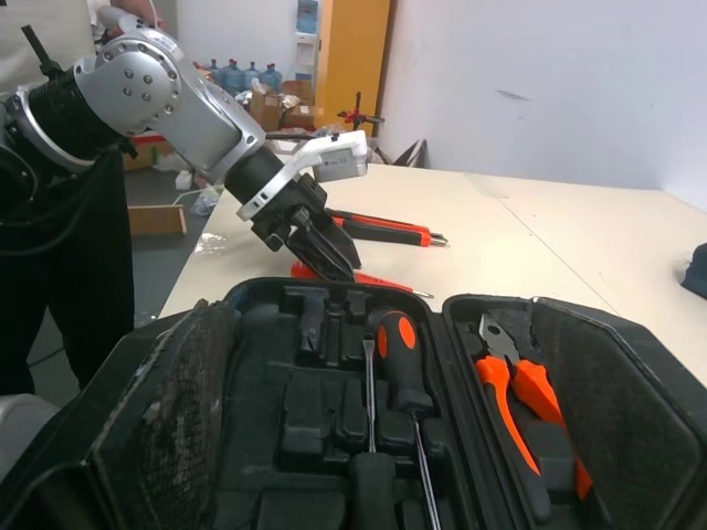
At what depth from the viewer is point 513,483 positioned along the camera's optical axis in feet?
0.630

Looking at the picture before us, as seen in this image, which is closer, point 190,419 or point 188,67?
point 190,419

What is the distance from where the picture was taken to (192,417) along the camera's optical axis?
0.071 m

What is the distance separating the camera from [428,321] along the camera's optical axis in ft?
0.966

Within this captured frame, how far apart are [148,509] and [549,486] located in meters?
0.205

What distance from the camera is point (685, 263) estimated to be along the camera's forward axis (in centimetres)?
51.4

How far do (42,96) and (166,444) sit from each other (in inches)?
12.15

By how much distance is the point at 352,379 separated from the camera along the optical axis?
0.827 ft

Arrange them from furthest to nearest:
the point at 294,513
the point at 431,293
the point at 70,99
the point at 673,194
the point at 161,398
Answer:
the point at 673,194, the point at 431,293, the point at 70,99, the point at 294,513, the point at 161,398

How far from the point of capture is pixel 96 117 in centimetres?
28.3

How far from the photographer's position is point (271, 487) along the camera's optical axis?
19.0 cm

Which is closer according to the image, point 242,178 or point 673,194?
point 242,178

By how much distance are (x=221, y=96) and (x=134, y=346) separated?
283 mm

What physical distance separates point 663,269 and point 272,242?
0.446 m

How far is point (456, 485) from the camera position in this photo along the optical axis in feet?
0.641

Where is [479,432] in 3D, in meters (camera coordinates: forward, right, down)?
(0.218, 0.063, 0.084)

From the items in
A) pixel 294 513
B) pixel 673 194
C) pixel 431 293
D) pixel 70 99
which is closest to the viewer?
pixel 294 513

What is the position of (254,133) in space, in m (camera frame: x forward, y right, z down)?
(0.317, -0.074, -0.098)

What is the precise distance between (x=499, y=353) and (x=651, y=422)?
0.227 meters

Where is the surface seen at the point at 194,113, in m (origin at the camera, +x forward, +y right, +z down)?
(0.292, -0.109, -0.104)

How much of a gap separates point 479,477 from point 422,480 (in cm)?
2.6

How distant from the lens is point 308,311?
0.297 m
